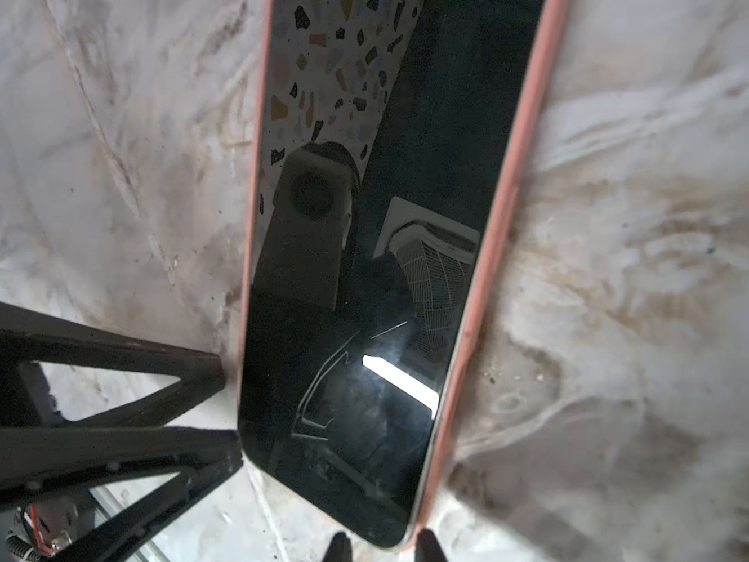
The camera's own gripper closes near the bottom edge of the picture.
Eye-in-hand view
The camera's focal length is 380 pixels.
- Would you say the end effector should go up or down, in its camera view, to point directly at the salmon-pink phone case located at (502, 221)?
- It has to go up to point at the salmon-pink phone case.
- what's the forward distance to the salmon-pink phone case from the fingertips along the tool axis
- Approx. 0.022m.
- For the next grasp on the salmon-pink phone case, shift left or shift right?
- My answer: right.
